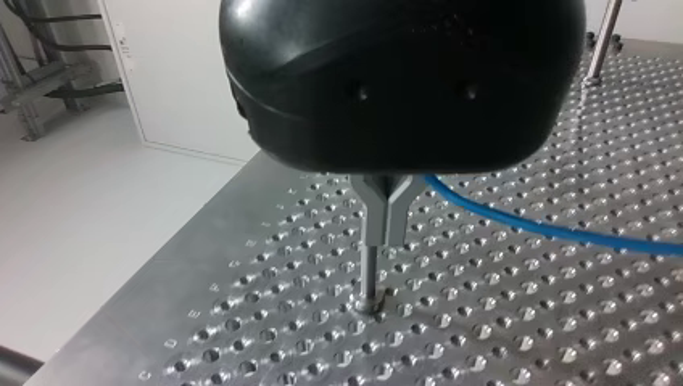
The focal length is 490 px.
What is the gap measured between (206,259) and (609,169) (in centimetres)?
29.8

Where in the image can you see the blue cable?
(548, 230)

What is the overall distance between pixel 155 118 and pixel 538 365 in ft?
5.392

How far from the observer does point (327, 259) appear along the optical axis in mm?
292

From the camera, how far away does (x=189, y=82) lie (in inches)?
59.73

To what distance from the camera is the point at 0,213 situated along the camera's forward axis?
4.853ft

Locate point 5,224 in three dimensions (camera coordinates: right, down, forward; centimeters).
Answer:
(-99.7, 6.0, 143.9)

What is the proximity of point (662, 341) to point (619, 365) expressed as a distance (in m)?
0.030

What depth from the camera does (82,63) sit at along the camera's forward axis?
191.2cm

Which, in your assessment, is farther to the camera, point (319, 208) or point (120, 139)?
point (120, 139)

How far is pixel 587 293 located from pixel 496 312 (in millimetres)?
55

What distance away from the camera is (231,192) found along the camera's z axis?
1.144 feet

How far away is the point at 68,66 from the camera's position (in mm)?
1874

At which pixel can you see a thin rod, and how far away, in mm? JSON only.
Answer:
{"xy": [369, 279], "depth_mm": 252}

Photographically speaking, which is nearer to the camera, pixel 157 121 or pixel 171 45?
pixel 171 45

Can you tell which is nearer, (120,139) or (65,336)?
(65,336)

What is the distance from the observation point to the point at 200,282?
278 mm

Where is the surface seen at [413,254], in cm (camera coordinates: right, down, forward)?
(4.1, 3.1, 29.6)

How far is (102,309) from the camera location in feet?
0.861
